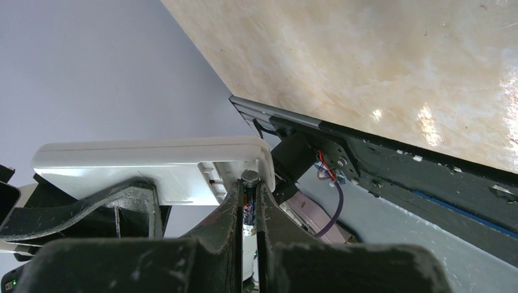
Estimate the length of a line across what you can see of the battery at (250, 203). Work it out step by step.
True span ≈ 3.3 cm
Endpoints: (250, 170), (250, 235)
Span in the image = 235 − 170 = 65 px
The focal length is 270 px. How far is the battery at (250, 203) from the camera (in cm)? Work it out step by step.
Depth = focal length × true span ÷ span in the image = 270 × 3.3 ÷ 65 = 13.7 cm
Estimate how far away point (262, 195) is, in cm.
11.7
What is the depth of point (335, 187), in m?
0.515
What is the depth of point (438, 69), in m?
0.160
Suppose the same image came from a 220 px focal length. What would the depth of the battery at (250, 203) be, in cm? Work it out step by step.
Depth = focal length × true span ÷ span in the image = 220 × 3.3 ÷ 65 = 11.2 cm
